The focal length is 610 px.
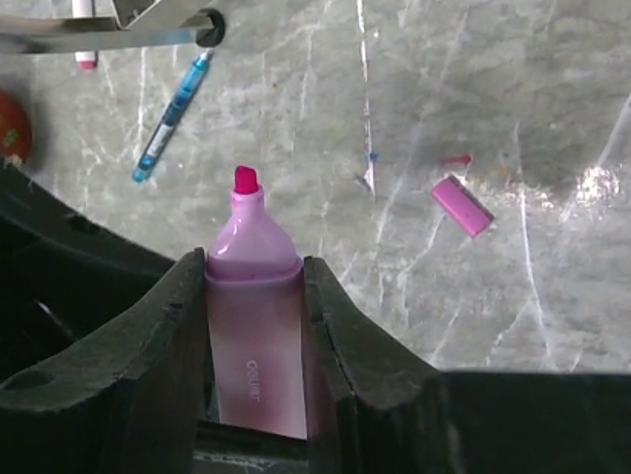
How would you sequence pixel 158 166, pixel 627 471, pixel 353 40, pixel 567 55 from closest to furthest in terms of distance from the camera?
1. pixel 627 471
2. pixel 567 55
3. pixel 353 40
4. pixel 158 166

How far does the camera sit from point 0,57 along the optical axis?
19.64 inches

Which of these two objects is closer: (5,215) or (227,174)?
(5,215)

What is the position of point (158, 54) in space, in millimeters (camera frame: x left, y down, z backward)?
(104, -122, -389)

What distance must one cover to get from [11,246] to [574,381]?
16.4 centimetres

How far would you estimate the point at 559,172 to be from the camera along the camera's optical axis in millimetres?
273

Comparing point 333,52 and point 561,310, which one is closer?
point 561,310

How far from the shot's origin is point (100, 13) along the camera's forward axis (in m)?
0.409

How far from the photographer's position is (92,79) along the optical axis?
1.429ft

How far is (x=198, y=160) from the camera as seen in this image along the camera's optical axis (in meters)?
0.399

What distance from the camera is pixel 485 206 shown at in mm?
297

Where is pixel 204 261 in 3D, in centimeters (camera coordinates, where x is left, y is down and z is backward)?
(2.6, 0.6, -14.1)

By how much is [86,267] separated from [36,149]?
39.4 cm

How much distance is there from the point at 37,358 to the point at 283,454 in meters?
0.085

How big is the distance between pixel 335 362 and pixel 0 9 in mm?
519

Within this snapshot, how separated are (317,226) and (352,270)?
0.033 metres

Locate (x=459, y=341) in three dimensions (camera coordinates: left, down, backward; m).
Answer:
(-0.076, 0.055, -0.329)

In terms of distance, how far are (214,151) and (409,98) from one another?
0.468ft

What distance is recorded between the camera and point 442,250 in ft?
1.042

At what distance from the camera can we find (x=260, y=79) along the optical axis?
34.9cm

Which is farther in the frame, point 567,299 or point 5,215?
point 567,299

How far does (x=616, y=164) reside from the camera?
10.20 inches

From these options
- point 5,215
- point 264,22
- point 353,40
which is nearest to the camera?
point 5,215
